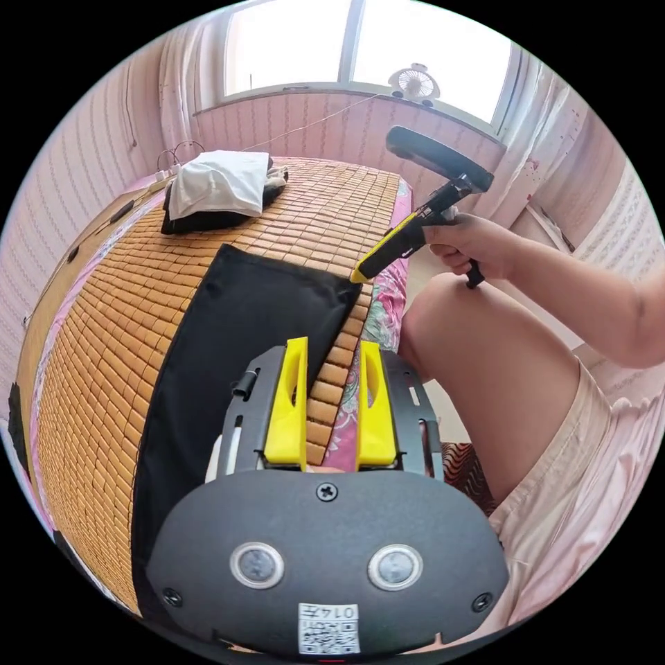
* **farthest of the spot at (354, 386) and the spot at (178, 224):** the spot at (178, 224)
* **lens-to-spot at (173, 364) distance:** 257 mm
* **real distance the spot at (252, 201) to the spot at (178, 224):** 232 mm
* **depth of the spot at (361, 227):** 448 mm
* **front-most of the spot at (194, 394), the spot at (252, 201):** the spot at (194, 394)
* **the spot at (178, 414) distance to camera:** 224 mm
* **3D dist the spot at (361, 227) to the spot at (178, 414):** 547 mm
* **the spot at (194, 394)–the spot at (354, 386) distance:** 241 mm
